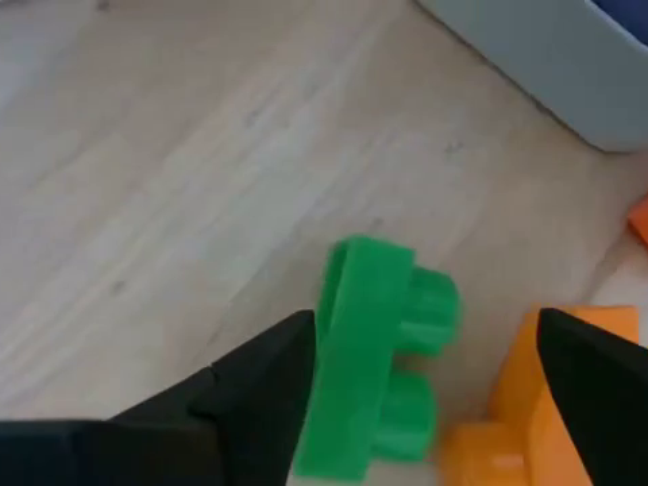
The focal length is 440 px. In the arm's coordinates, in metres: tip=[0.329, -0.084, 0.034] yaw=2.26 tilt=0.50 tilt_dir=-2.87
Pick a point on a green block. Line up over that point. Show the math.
Green block: pixel (380, 353)
Where the gripper would land: (409, 320)
Error right in the picture ~ -0.008 m
Error up in the picture ~ -0.009 m
Picture right, in the arm's axes = (cos(yaw), sin(yaw)) = (cos(2.26), sin(2.26)) = (-0.636, 0.772)
Picture up, in the arm's axes = (-sin(yaw), cos(yaw)) = (-0.772, -0.636)
Move = error right * picture right + error up * picture up = -0.008 * (-0.636, 0.772) + (-0.009) * (-0.772, -0.636) = (0.012, 0.000) m
New position = tip + move = (0.329, -0.084) + (0.012, 0.000) = (0.341, -0.084) m
Distance to move = sqrt(0.012**2 + 0.000**2) = 0.012 m
Lined up already (within 0.02 m)? 0.012 < 0.02, so yes
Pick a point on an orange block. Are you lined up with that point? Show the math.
Orange block: pixel (540, 404)
Where the gripper would land: (409, 320)
Error right in the picture ~ 0.038 m
Error up in the picture ~ -0.025 m
Picture right, in the arm's axes = (cos(yaw), sin(yaw)) = (cos(2.26), sin(2.26)) = (-0.636, 0.772)
Picture up, in the arm's axes = (-sin(yaw), cos(yaw)) = (-0.772, -0.636)
Move = error right * picture right + error up * picture up = 0.038 * (-0.636, 0.772) + (-0.025) * (-0.772, -0.636) = (-0.005, 0.045) m
New position = tip + move = (0.329, -0.084) + (-0.005, 0.045) = (0.324, -0.039) m
Distance to move = sqrt((-0.005)**2 + 0.045**2) = 0.045 m
Lined up (within 0.02 m)? 0.045 >= 0.02, so no
